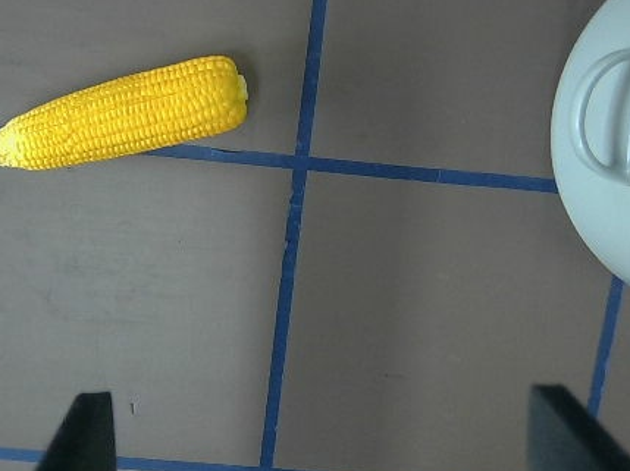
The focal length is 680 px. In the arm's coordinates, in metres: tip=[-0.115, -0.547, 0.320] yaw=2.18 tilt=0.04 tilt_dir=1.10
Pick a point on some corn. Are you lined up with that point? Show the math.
Corn: at (119, 115)
Spot straight below the gripper: (271, 178)
Gap right in the picture: about -0.094 m
Gap up in the picture: about 0.049 m
Picture right, in the arm's axes = (cos(yaw), sin(yaw)) = (cos(2.18), sin(2.18)) = (-0.572, 0.820)
Picture up, in the arm's axes = (-sin(yaw), cos(yaw)) = (-0.820, -0.572)
Move = gap right * picture right + gap up * picture up = -0.094 * (-0.572, 0.820) + 0.049 * (-0.820, -0.572) = (0.014, -0.105) m
Target = tip + move = (-0.115, -0.547) + (0.014, -0.105) = (-0.101, -0.652) m
Length of the move = sqrt(0.014^2 + (-0.105)^2) = 0.106 m
Lined up (within 0.02 m)? 0.106 >= 0.02, so no
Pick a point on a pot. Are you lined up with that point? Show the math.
Pot: at (626, 173)
Spot straight below the gripper: (271, 178)
Gap right in the picture: about 0.182 m
Gap up in the picture: about 0.021 m
Picture right, in the arm's axes = (cos(yaw), sin(yaw)) = (cos(2.18), sin(2.18)) = (-0.572, 0.820)
Picture up, in the arm's axes = (-sin(yaw), cos(yaw)) = (-0.820, -0.572)
Move = gap right * picture right + gap up * picture up = 0.182 * (-0.572, 0.820) + 0.021 * (-0.820, -0.572) = (-0.121, 0.137) m
Target = tip + move = (-0.115, -0.547) + (-0.121, 0.137) = (-0.236, -0.410) m
Length of the move = sqrt((-0.121)^2 + 0.137^2) = 0.183 m
Lined up (within 0.02 m)? 0.183 >= 0.02, so no
